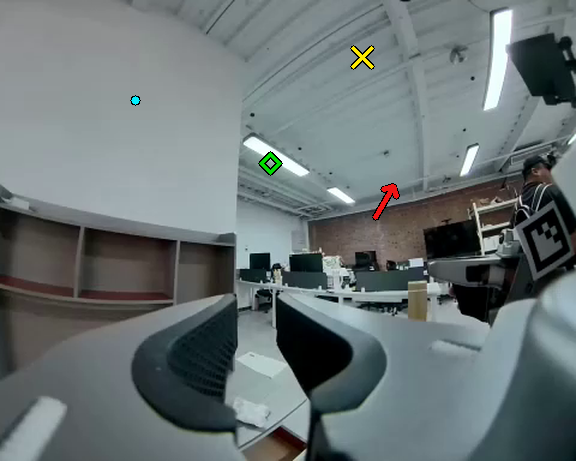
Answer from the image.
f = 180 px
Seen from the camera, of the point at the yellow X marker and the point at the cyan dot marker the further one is the point at the yellow X marker.
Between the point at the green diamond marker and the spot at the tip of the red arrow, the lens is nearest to the point at the green diamond marker.
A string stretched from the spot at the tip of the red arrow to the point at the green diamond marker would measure 3.27 metres.
